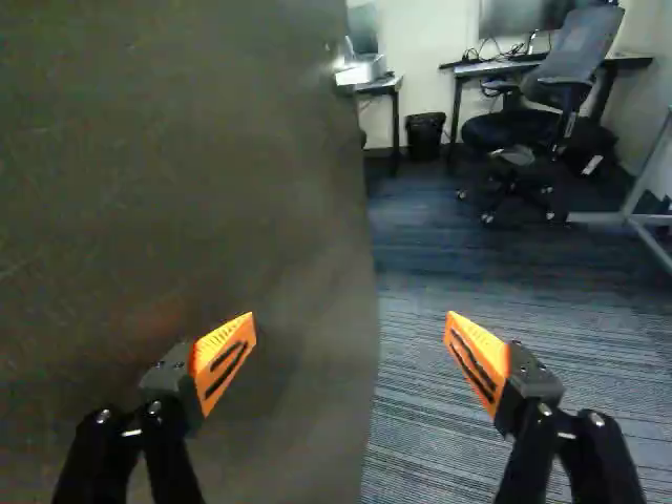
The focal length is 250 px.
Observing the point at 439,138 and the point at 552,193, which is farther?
the point at 439,138

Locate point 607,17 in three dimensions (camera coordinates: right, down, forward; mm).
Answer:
(1223, -1141, 1077)

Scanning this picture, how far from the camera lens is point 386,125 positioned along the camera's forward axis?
2.72 meters

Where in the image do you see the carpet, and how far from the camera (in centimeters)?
(420,369), 101.3 centimeters

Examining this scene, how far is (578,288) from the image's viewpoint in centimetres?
117.3

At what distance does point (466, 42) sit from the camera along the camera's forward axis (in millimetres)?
2076

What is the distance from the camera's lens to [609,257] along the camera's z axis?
4.186 feet

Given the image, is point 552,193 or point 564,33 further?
point 552,193

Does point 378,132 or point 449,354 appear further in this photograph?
point 378,132

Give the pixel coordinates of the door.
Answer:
(189, 200)

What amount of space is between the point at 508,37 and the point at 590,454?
2.94 metres

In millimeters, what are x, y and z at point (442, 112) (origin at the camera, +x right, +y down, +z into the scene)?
(955, -1464, 2447)

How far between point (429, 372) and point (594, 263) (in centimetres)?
107.8

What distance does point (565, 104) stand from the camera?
48.93 inches

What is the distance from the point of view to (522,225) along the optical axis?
1.58 meters

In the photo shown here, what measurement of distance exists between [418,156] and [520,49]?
1107mm

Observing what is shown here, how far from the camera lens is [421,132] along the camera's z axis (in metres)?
2.43

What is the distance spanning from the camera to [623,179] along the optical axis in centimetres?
173.6

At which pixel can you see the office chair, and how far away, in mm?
[580,53], 1206 mm

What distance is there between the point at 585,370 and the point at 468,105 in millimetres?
2427
